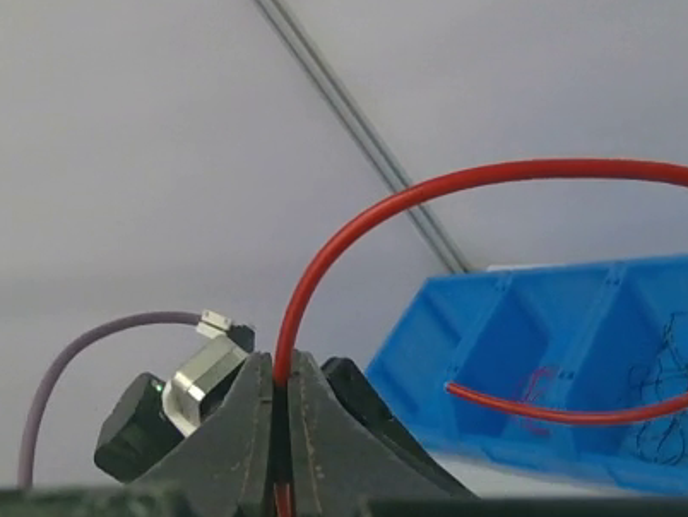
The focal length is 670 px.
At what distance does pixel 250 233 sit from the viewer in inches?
38.52

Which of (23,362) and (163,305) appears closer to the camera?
(23,362)

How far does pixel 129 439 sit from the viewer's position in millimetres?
411

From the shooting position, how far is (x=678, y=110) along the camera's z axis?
0.752 m

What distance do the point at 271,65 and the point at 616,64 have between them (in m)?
0.483

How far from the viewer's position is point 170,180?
909 millimetres

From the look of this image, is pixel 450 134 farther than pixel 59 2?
Yes

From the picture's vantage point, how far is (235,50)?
97.4 cm

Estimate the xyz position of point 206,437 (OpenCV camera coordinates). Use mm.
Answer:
(-20, 26, 94)

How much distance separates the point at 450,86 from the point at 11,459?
0.743 meters

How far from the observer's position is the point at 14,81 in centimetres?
80.0

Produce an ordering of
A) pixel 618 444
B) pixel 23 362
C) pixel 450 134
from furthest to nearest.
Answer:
1. pixel 450 134
2. pixel 23 362
3. pixel 618 444

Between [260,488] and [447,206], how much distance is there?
1.064 metres

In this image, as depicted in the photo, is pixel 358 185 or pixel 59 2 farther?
pixel 358 185

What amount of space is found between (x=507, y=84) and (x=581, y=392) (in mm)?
395

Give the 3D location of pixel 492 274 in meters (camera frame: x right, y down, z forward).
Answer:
(0.198, 0.023, 0.919)

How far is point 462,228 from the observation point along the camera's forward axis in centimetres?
113.6

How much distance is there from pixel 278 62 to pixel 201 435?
97.9 cm

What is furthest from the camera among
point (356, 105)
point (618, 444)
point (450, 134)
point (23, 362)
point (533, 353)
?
point (356, 105)

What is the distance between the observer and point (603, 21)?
2.397ft

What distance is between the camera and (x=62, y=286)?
32.30 inches

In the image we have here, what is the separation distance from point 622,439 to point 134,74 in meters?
0.744

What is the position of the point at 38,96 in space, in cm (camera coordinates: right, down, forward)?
(-38.4, -20.4, 81.5)
